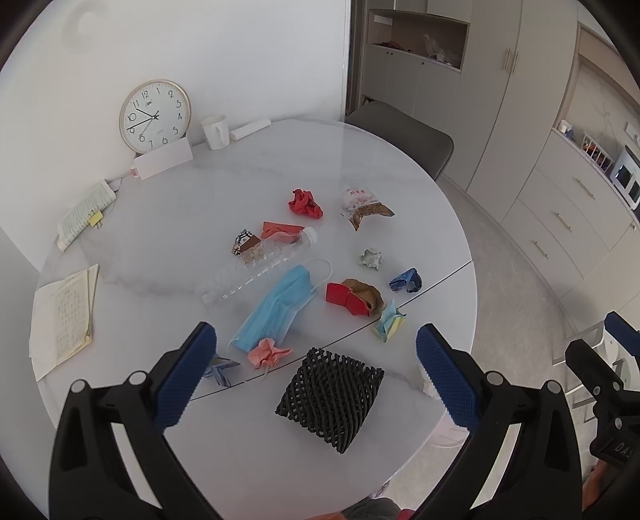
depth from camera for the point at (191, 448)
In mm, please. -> 275
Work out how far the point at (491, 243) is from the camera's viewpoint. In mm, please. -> 1488
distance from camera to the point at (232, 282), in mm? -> 506
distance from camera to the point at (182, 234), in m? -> 0.594
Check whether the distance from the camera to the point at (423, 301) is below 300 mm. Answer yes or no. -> no
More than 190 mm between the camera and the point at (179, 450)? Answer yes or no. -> yes
